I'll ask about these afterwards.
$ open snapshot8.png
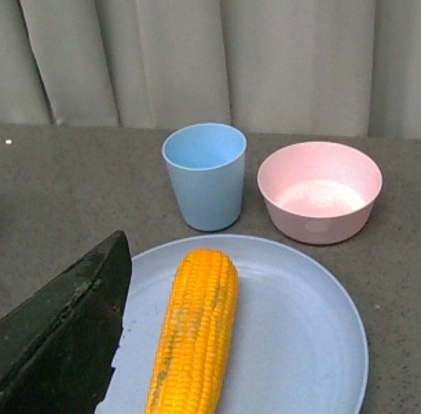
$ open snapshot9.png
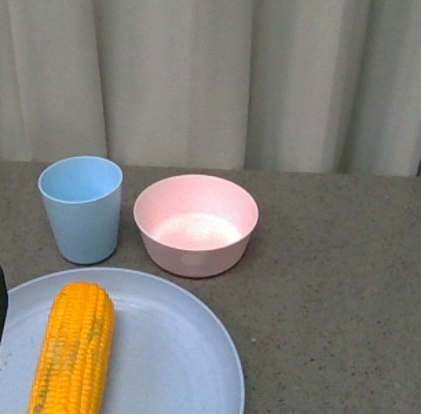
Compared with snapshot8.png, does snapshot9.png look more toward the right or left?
right
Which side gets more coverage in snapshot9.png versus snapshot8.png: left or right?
right
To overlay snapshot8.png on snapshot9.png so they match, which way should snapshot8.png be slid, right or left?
left
